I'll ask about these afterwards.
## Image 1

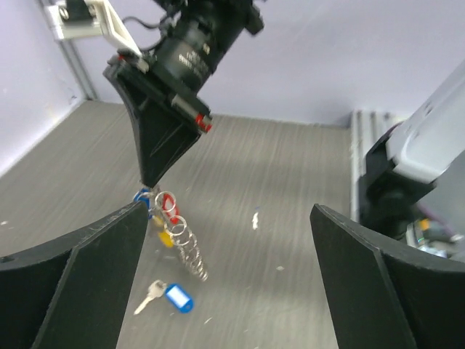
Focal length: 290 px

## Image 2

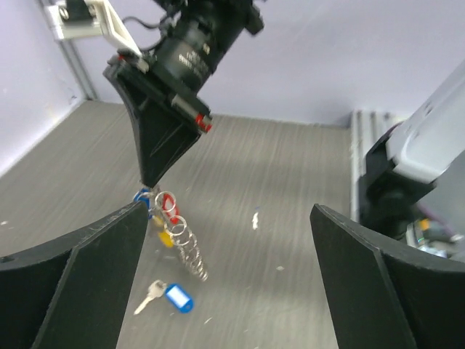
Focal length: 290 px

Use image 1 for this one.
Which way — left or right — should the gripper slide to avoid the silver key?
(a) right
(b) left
a
